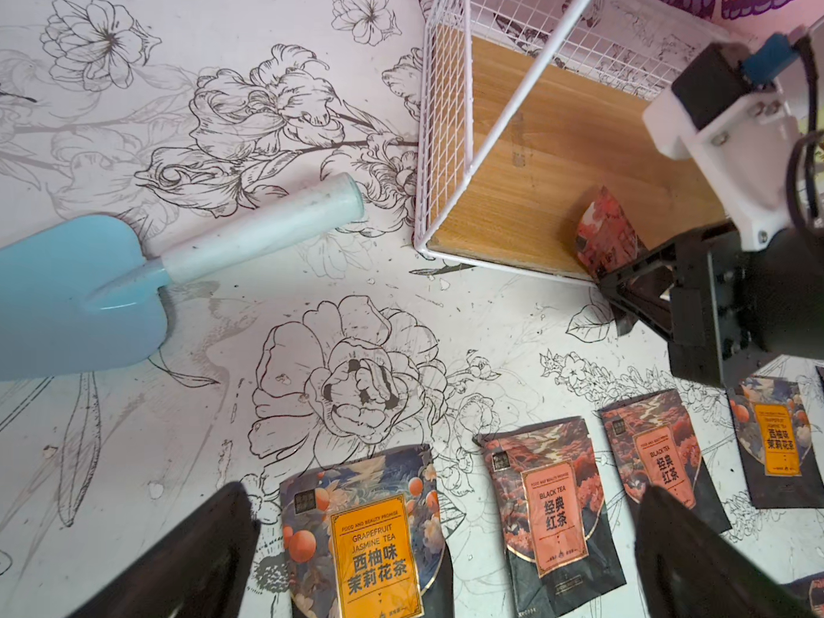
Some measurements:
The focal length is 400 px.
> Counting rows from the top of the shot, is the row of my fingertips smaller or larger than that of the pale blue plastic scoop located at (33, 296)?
Larger.
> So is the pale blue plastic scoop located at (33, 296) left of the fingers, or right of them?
Left.
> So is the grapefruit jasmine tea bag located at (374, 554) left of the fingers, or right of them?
Left.
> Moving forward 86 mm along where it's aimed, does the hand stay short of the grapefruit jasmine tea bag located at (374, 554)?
No.
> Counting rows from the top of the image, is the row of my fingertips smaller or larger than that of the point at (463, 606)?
Smaller.
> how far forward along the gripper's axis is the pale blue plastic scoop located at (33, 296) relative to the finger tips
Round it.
About 4 in.
